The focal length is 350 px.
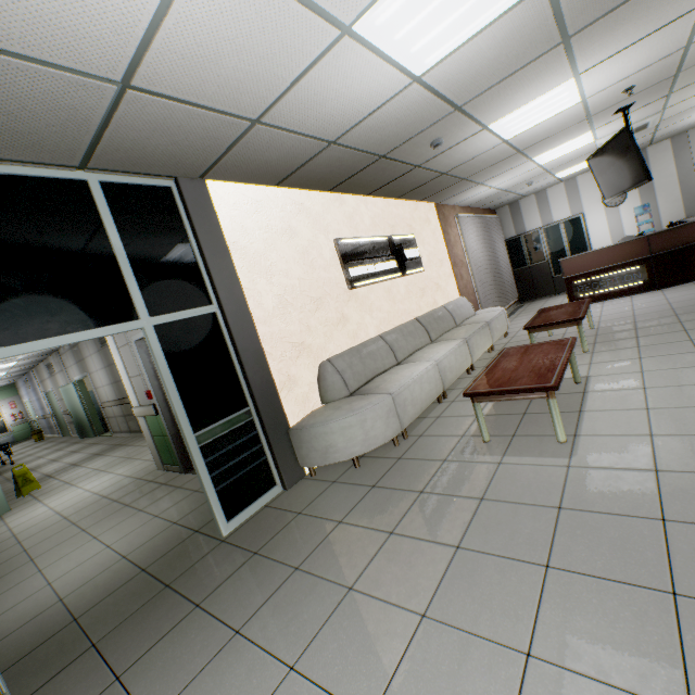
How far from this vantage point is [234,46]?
2.05 meters

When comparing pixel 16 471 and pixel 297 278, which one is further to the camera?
pixel 16 471

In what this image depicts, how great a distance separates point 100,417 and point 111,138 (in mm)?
12958

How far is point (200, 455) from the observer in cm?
311

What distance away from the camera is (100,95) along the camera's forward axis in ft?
6.88

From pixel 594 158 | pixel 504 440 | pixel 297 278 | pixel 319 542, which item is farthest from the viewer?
pixel 594 158

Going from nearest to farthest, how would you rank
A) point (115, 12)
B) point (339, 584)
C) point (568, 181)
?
point (115, 12) < point (339, 584) < point (568, 181)

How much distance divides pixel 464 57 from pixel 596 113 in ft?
12.9

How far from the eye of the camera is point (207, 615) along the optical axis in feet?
7.43

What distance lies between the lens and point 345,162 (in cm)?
417

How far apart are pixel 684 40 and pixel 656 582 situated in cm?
545

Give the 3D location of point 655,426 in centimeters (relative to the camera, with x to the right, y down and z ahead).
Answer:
(244, 63, 276)

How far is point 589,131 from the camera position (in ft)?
20.2

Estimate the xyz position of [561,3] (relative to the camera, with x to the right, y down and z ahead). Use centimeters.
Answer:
(160, -256, 259)

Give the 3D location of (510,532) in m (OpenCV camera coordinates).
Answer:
(1.01, 1.15, 2.15)

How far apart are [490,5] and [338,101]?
47.8 inches

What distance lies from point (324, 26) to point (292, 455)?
3564 mm

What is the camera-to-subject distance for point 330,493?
10.9 feet

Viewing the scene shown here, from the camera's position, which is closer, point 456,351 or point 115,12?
point 115,12

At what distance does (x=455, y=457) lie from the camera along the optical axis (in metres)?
3.24

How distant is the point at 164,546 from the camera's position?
330 centimetres

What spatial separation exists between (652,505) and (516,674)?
1314mm
